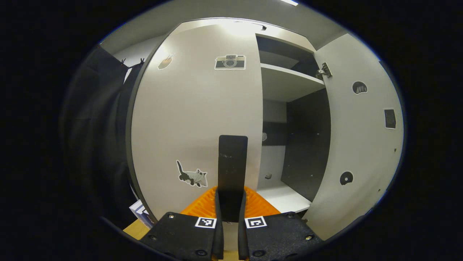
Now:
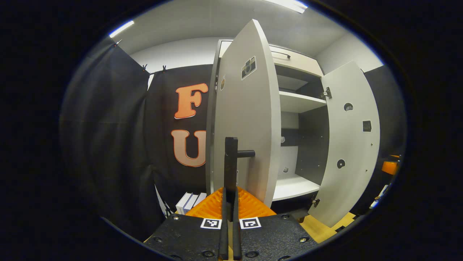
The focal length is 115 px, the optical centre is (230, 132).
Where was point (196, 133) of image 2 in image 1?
hidden
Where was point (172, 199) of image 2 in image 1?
hidden
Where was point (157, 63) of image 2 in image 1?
[136, 57]
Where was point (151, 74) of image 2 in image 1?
[129, 67]
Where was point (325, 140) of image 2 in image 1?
[324, 140]
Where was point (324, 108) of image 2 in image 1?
[322, 92]
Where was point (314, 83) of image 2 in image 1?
[305, 61]
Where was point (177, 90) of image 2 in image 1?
hidden
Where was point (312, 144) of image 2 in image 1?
[304, 145]
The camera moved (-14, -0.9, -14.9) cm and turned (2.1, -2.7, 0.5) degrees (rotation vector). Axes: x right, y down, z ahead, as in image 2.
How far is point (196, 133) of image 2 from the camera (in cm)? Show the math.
In image 1: hidden, so can't triangulate
Depth ≈ 82.5 cm
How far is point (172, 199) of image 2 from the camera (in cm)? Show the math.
In image 1: hidden, so can't triangulate
Depth ≈ 82.0 cm
